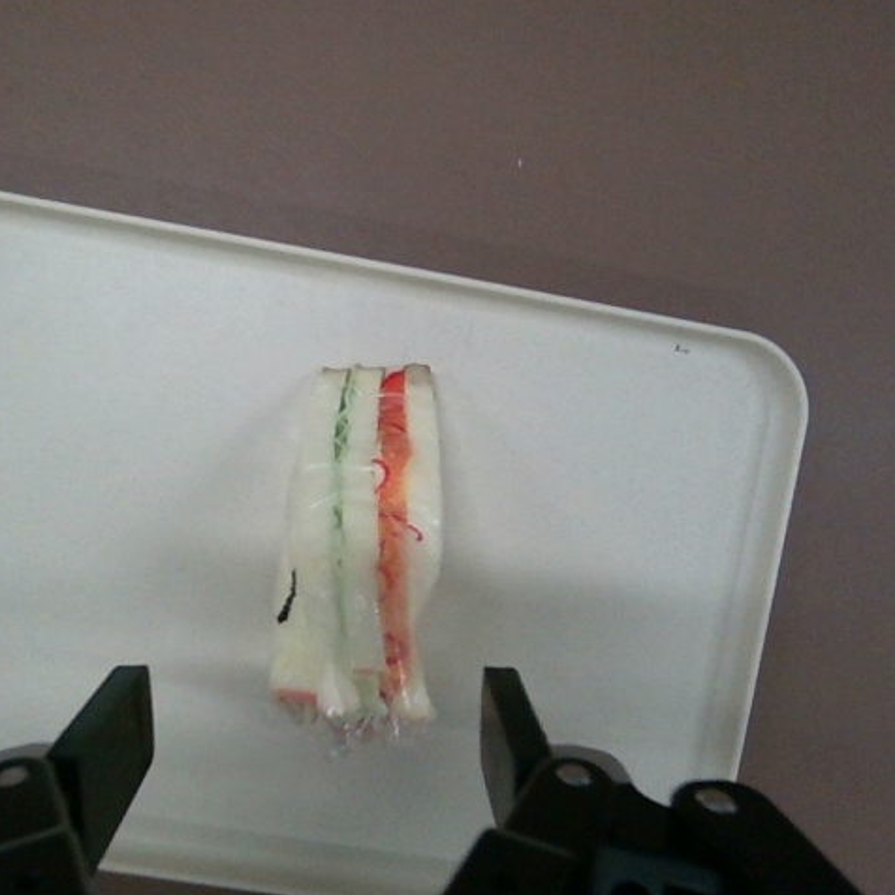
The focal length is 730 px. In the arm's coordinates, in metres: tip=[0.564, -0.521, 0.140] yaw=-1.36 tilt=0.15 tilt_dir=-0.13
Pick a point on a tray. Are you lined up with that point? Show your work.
Tray: pixel (93, 376)
Spot straight below the gripper: (325, 604)
Gap right in the image ≈ -0.094 m
Gap up in the image ≈ 0.083 m
Image right, in the arm's axes = (cos(yaw), sin(yaw)) = (cos(-1.36), sin(-1.36)) = (0.209, -0.978)
Image up, in the arm's axes = (-sin(yaw), cos(yaw)) = (0.978, 0.209)
Move = gap right × image right + gap up × image up = -0.094 × (0.209, -0.978) + 0.083 × (0.978, 0.209) = (0.062, 0.109) m
New position = tip + move = (0.564, -0.521) + (0.062, 0.109) = (0.626, -0.412) m
Length of the move = √(0.062² + 0.109²) = 0.125 m
Lined up (within 0.02 m)? 0.125 ≥ 0.02, so no
